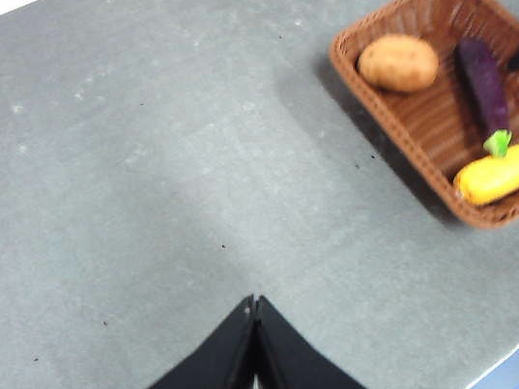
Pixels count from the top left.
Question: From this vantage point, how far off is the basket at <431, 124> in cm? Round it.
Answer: 54 centimeters

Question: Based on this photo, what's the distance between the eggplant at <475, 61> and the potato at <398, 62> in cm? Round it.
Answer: 10 centimeters

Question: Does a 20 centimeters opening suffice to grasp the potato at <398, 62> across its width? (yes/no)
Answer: yes

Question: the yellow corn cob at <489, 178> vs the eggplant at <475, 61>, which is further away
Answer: the eggplant

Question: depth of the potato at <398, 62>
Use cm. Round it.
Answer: 52 centimeters

